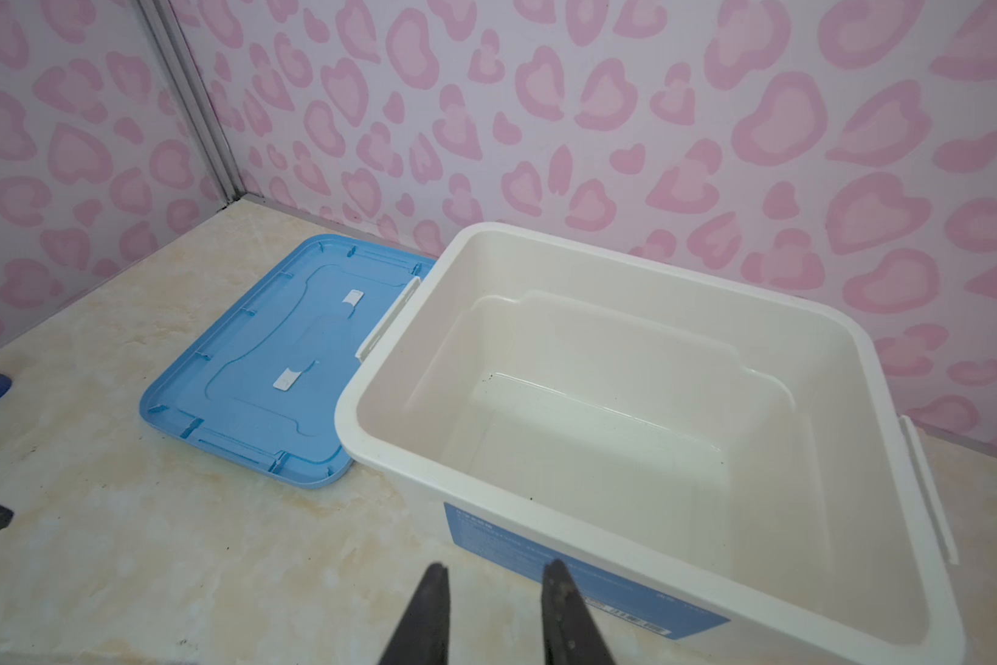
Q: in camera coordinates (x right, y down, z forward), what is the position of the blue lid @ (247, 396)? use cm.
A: [-27.0, 4.7, 44.8]
